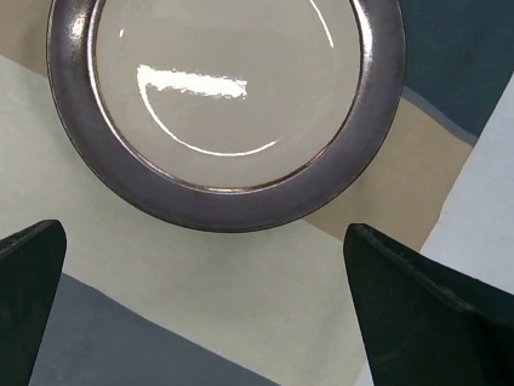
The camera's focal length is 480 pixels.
1. Tell me the along-axis distance from the gripper's tips to the plate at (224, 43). Answer in millimetres. Format: JSON
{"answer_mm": 180}
2. How far to the left or right of where the gripper is pointing is the plate (millimetres)? Format: JSON Use signs: + is right.
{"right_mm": 7}
3. Quick one: depth of the cloth at (206, 346) (millimetres)? Format: JSON
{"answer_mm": 328}
